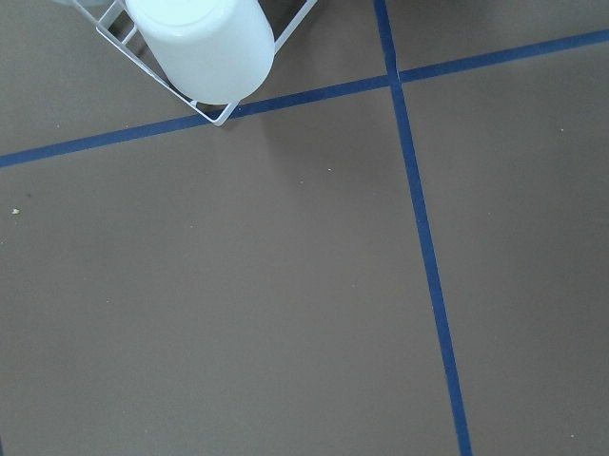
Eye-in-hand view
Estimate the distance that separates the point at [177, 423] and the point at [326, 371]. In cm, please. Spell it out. Fourteen centimetres.
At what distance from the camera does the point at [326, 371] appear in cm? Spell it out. Thirty-eight centimetres.
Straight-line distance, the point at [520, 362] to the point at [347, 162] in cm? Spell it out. Twenty-two centimetres.
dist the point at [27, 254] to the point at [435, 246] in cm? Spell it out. Thirty-five centimetres.
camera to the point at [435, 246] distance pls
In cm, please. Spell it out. Thirty-seven centimetres.
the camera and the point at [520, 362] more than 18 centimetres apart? Yes.
